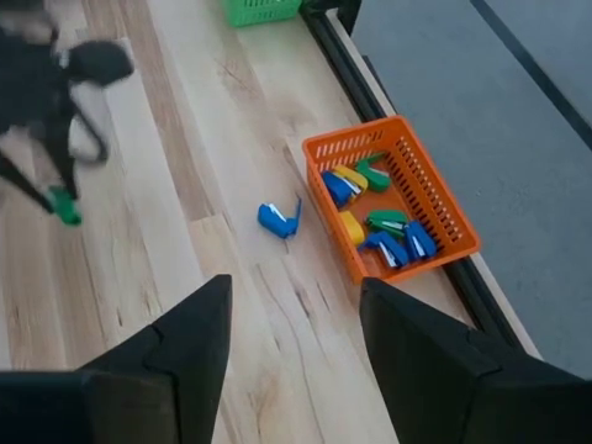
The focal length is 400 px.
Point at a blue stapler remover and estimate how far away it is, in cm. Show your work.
Position in the image: (281, 220)
Endpoints: (260, 222), (300, 218)
Size in the image = √((300 - 260)² + (222 - 218)²) = 40 px
Physical size ≈ 4.0 cm
Depth = focal length × physical size / size in the image = 400 × 4.0 / 40 = 40.0 cm
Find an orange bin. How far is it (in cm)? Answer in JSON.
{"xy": [426, 197], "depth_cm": 39.1}
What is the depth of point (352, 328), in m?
0.368
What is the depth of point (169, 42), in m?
0.497
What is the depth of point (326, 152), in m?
0.398
